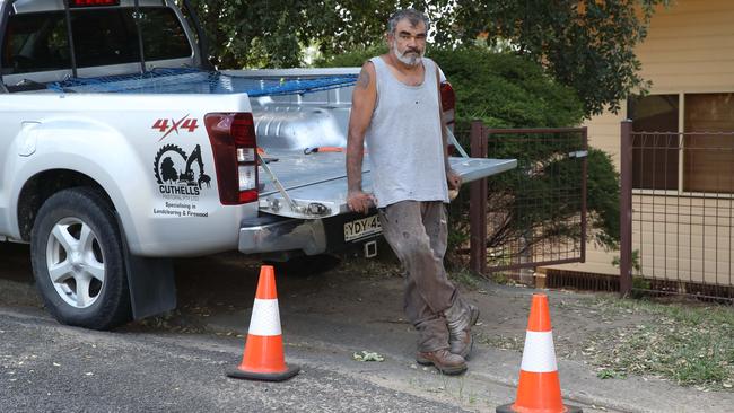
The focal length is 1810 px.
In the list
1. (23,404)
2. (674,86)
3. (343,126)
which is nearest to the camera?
(23,404)

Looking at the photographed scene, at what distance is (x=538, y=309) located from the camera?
27.0 ft

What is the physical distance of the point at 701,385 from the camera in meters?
9.13

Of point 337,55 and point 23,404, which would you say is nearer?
point 23,404

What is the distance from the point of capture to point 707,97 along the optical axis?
2115 centimetres

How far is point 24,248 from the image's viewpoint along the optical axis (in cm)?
1507

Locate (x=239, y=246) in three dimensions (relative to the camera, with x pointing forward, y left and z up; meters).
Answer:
(9.50, 0.67, -0.21)

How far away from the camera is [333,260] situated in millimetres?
13424

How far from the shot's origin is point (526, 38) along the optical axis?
52.0ft

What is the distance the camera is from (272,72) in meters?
13.7

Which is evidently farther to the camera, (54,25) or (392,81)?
(54,25)

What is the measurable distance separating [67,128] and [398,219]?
215 cm

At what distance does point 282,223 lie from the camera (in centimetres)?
956

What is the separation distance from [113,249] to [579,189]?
5485mm

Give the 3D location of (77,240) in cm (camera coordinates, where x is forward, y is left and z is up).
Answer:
(1064, 171, -20)

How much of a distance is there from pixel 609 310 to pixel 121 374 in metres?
3.94

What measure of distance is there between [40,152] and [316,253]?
1.91 meters

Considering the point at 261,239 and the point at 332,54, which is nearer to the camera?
the point at 261,239

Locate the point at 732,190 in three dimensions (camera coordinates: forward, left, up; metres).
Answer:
(19.34, -3.91, 0.18)

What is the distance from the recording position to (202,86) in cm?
1338

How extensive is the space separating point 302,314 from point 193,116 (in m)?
2.62

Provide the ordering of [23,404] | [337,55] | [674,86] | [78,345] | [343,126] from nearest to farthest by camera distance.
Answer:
[23,404], [78,345], [343,126], [337,55], [674,86]

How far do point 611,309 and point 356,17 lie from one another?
5934 mm
